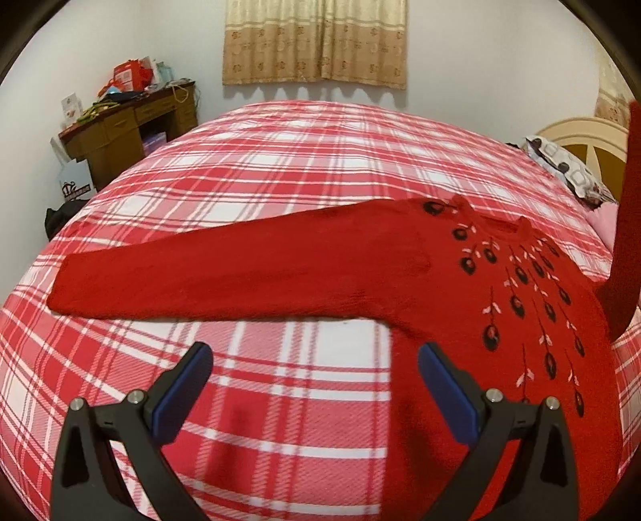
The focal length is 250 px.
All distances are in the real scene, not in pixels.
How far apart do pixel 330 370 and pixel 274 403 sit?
0.044 metres

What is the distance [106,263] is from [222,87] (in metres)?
2.145

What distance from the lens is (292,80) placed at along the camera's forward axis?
146.7 cm

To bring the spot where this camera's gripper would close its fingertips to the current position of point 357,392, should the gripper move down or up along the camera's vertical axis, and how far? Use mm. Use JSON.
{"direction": "down", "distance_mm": 44}

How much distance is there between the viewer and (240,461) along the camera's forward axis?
0.112m

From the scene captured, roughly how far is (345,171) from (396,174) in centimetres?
9.0

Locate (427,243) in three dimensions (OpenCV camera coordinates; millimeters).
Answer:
(125, -32, 245)

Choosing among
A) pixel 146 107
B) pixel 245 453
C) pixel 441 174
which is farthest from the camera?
pixel 146 107

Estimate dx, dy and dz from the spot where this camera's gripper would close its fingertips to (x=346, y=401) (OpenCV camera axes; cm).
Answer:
(2.2, 4.9, 1.2)

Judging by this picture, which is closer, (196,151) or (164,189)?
(164,189)

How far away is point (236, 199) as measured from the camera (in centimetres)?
30.2

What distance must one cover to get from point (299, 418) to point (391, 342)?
0.085 meters

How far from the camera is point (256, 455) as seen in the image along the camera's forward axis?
11.6 centimetres

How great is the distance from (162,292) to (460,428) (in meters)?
0.229

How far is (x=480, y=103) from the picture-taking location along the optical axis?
4.247 ft

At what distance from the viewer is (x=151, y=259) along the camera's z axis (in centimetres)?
21.6

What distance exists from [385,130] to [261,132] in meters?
0.361

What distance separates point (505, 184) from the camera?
428 millimetres

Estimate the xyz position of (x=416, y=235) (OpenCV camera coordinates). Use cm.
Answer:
(11.5, -4.1, 25.3)

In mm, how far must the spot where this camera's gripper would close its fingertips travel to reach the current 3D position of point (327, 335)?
49

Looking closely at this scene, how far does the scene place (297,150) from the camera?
439mm

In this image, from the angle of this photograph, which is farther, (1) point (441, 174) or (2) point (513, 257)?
(1) point (441, 174)

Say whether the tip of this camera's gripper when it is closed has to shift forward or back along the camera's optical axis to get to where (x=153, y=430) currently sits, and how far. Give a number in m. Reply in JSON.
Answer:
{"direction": "back", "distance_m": 0.076}

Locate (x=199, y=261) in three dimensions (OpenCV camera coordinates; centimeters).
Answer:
(-10.9, -1.1, 21.8)

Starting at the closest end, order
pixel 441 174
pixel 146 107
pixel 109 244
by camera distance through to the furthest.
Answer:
pixel 109 244, pixel 441 174, pixel 146 107

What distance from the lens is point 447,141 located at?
63.7 cm

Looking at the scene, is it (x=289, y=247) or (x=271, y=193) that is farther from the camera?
(x=271, y=193)
